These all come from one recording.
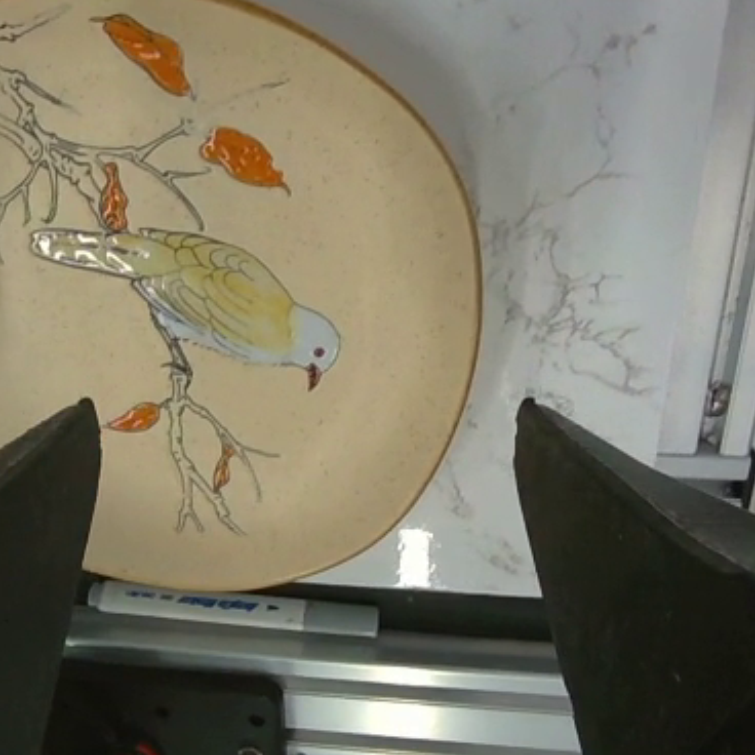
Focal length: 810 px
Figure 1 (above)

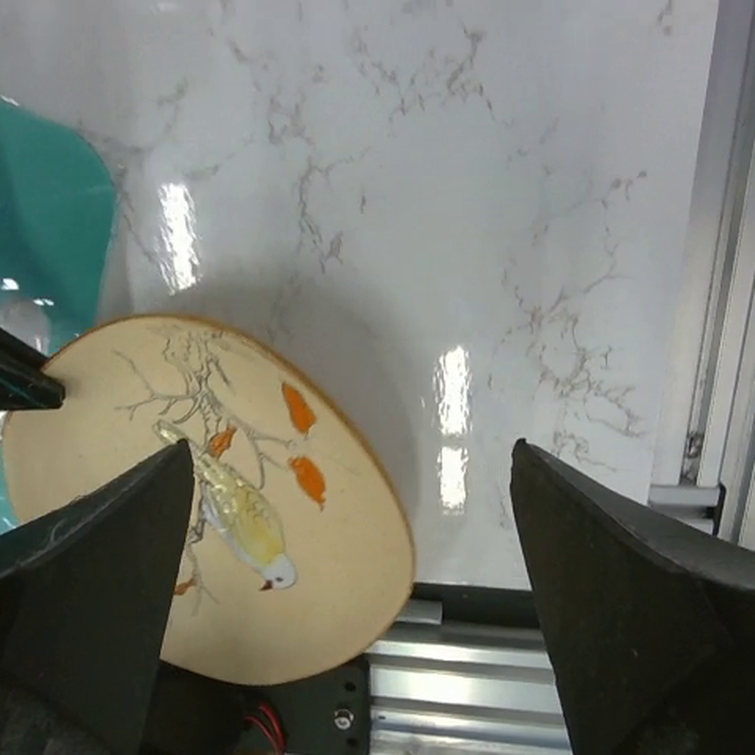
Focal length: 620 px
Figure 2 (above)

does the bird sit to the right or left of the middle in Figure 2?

left

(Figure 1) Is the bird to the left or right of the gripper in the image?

left

